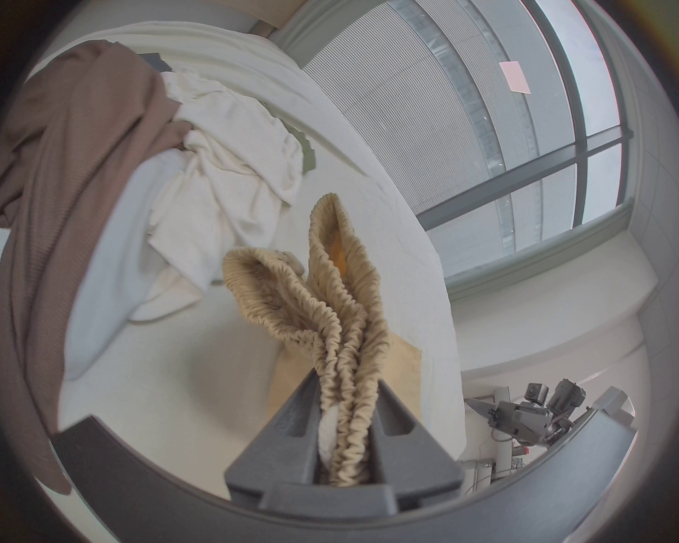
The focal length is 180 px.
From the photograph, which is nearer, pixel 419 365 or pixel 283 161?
pixel 283 161

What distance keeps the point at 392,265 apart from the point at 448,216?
3.616ft

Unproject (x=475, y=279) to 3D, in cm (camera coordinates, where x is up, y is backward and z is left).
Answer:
(-7.0, -151.7, -131.9)

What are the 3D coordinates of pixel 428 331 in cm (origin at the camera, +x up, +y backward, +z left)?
(-19.2, -54.1, -28.8)

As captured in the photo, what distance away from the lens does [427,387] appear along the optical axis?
404 millimetres

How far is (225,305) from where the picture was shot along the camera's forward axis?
145mm

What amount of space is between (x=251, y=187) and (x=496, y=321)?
2.227 m

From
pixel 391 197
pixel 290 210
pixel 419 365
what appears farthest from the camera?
pixel 391 197

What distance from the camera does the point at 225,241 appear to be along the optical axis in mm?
141

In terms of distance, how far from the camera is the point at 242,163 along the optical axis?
152 millimetres

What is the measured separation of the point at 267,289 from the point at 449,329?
3.474 ft

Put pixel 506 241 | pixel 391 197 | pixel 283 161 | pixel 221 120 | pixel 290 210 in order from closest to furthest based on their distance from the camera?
1. pixel 221 120
2. pixel 283 161
3. pixel 290 210
4. pixel 391 197
5. pixel 506 241

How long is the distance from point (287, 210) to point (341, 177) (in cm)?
24.5

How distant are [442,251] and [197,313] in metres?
1.781

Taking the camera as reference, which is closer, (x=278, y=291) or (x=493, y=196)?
(x=278, y=291)

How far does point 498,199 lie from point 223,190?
1.719 metres

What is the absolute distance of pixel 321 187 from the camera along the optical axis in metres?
0.328

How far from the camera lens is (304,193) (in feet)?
0.921

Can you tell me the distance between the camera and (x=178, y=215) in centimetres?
10.2

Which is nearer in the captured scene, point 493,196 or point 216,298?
point 216,298

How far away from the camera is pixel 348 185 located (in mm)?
431

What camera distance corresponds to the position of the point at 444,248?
1498 millimetres

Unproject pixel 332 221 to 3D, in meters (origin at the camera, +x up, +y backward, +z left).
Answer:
(0.027, -0.097, 0.004)
